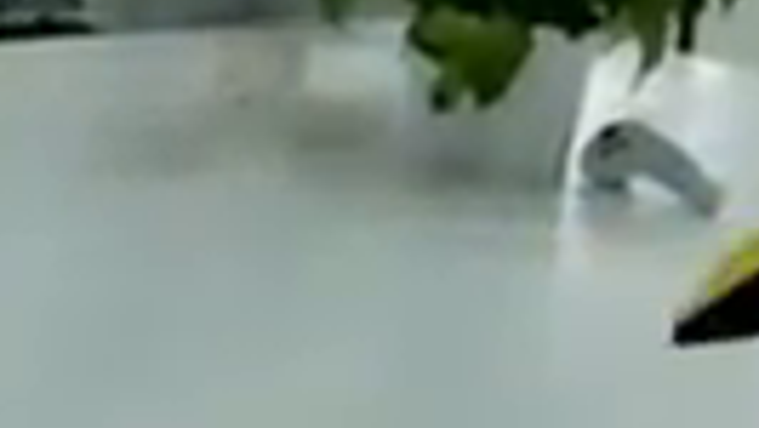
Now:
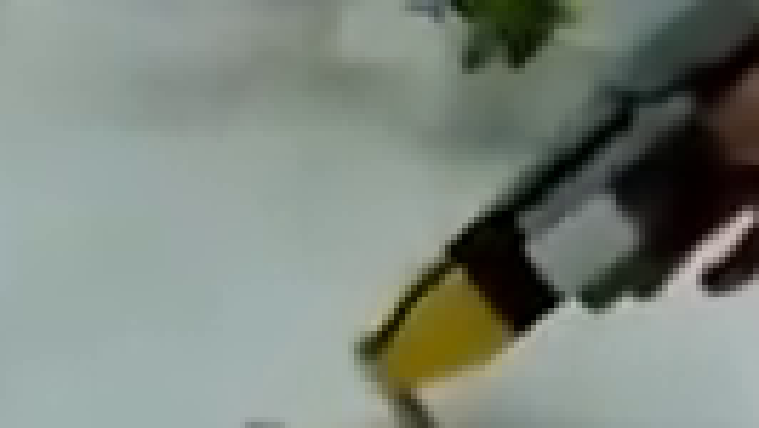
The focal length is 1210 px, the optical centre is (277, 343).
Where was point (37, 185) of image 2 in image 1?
[6, 251]
